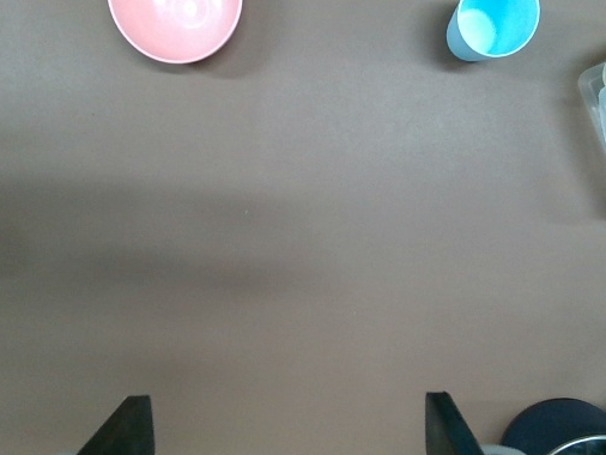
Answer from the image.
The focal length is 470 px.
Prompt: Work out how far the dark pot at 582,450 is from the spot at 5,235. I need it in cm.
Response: I get 71.5 cm.

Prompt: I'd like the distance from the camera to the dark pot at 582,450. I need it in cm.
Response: Close to 49.6 cm.

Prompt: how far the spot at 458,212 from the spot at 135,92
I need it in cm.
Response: Just about 39.7 cm.

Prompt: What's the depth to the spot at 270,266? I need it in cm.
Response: Estimated at 56.2 cm.

